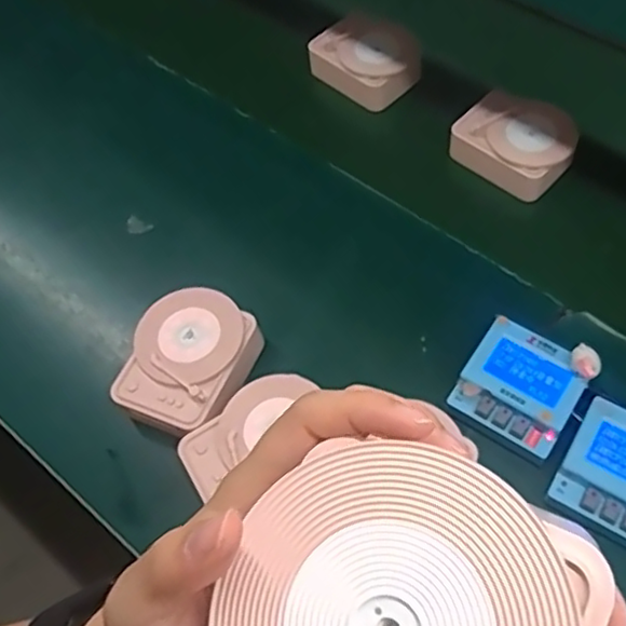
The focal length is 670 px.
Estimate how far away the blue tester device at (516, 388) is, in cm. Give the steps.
Edges: (470, 357), (571, 414)
Physical size ≈ 10.6 cm
Apparent size = √((571 - 470)² + (414 - 357)²) = 116 px
Depth = focal length × physical size / apparent size = 670 × 10.6 / 116 = 61.2 cm
